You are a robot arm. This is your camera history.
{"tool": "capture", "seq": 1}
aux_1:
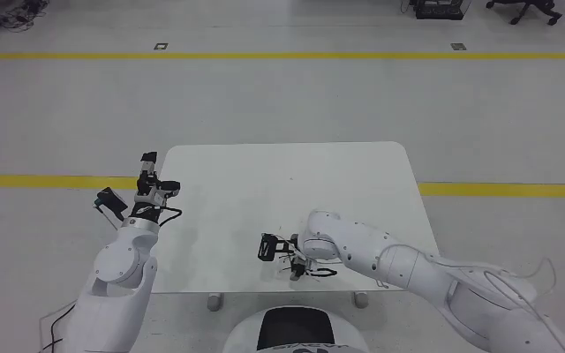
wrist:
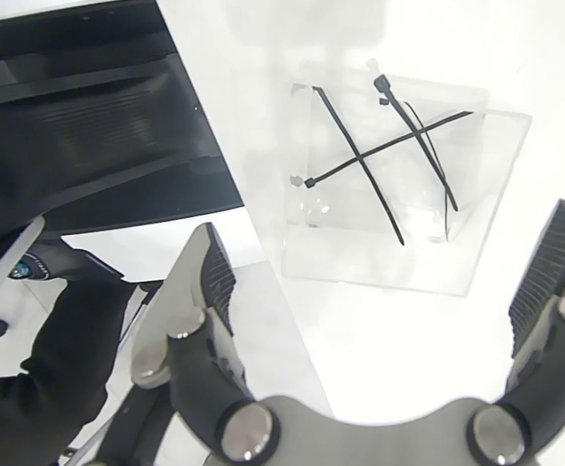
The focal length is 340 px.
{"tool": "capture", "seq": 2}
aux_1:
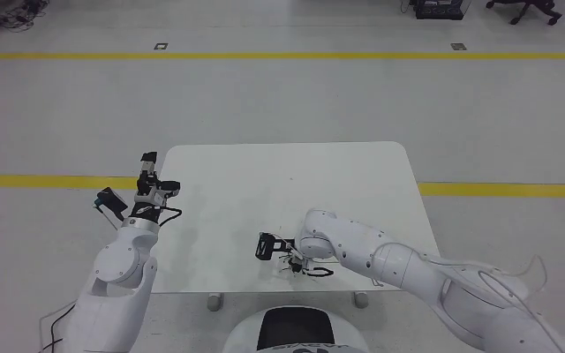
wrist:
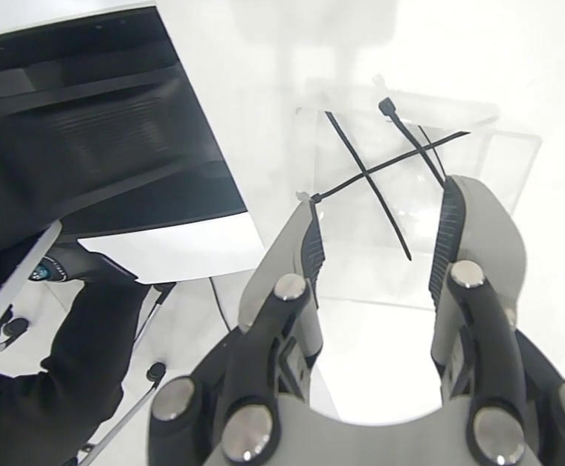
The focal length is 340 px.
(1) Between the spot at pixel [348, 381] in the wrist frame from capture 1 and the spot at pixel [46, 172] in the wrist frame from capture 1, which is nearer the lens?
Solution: spot at pixel [348, 381] in the wrist frame from capture 1
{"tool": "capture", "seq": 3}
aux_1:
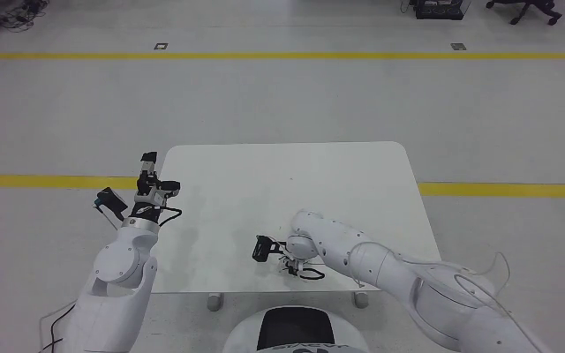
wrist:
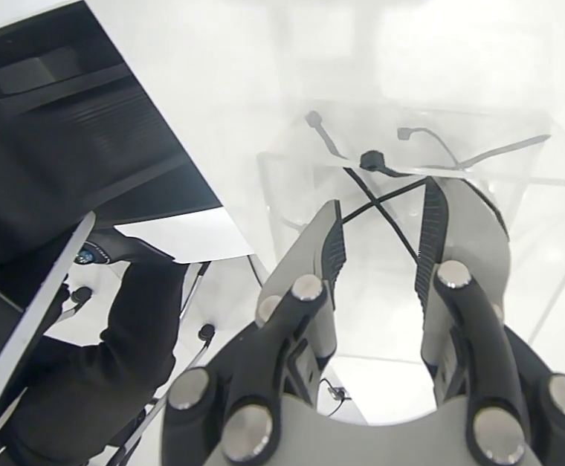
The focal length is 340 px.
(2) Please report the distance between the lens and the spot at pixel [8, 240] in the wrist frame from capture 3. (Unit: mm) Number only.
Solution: 541
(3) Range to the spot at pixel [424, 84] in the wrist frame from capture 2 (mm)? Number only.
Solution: 134
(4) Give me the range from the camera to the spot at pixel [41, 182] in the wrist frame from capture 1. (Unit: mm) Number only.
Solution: 559
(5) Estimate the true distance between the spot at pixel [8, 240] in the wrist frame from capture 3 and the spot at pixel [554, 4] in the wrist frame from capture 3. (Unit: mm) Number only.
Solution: 622
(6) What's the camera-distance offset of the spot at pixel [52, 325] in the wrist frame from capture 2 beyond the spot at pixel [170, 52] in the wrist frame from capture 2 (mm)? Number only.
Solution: 933
